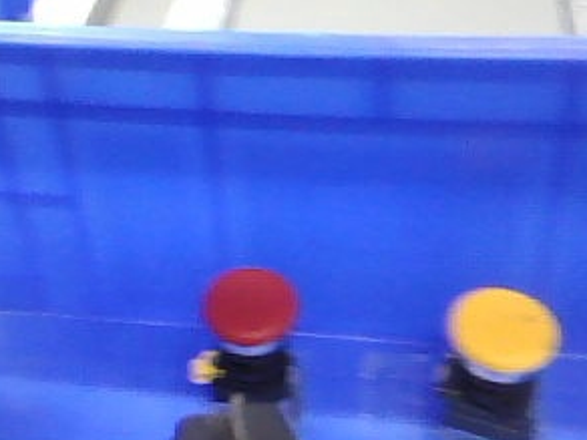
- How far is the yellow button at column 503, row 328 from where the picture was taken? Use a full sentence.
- From where the picture was taken, the yellow button at column 503, row 328 is about 357 mm away.
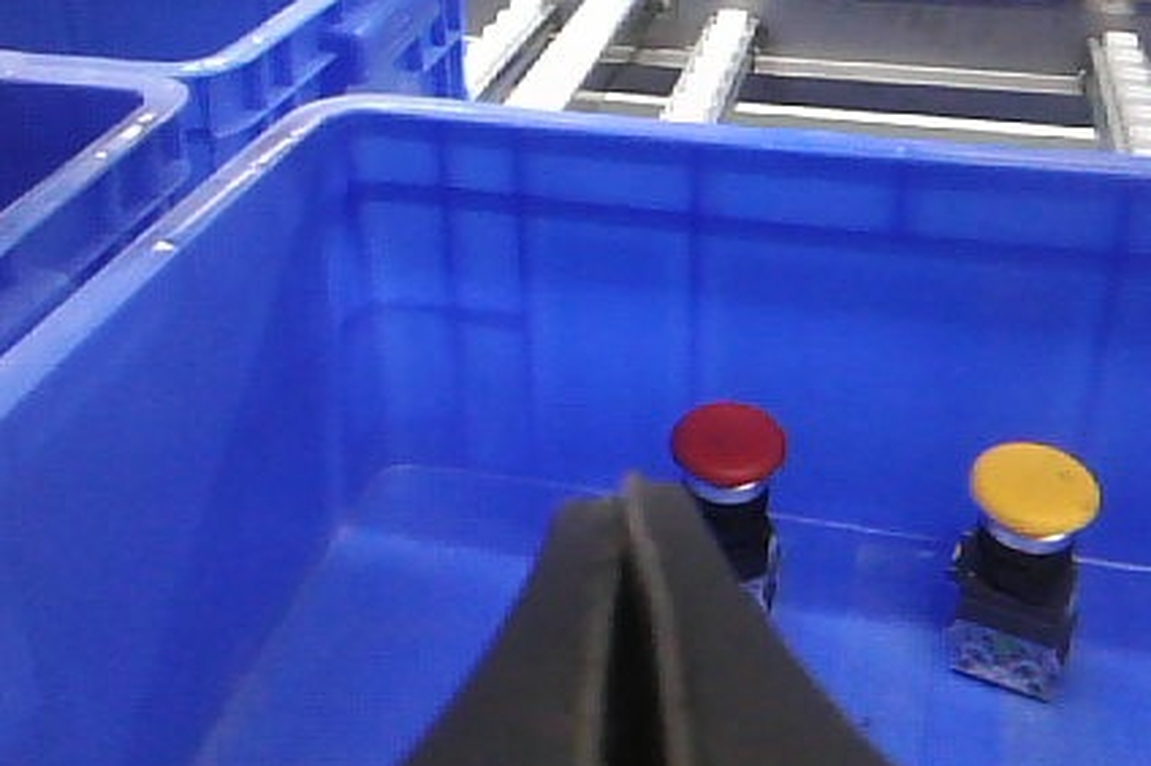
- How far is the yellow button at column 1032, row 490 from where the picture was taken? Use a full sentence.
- From where the picture was taken, the yellow button at column 1032, row 490 is about 401 mm away.
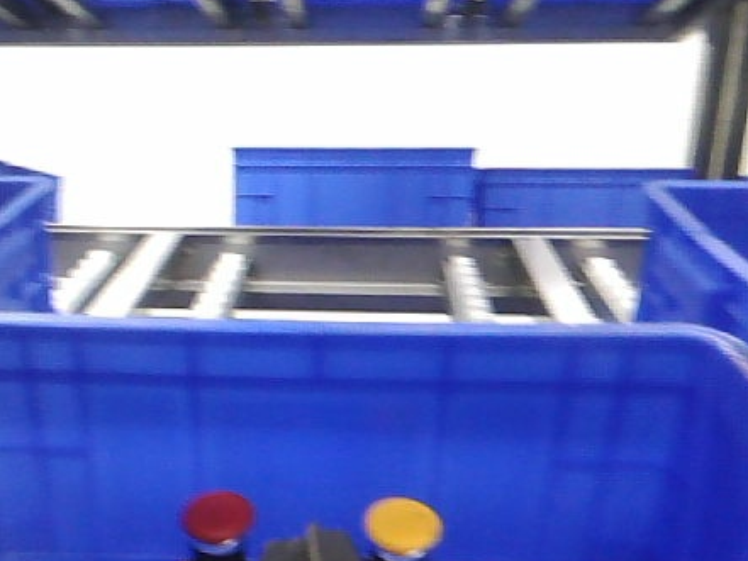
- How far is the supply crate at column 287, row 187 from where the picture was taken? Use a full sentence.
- From where the picture was taken, the supply crate at column 287, row 187 is about 1262 mm away.
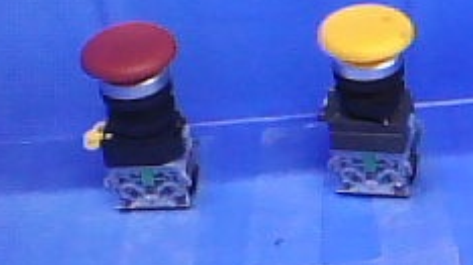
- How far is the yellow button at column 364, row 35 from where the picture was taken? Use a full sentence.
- From where the picture was taken, the yellow button at column 364, row 35 is about 384 mm away.
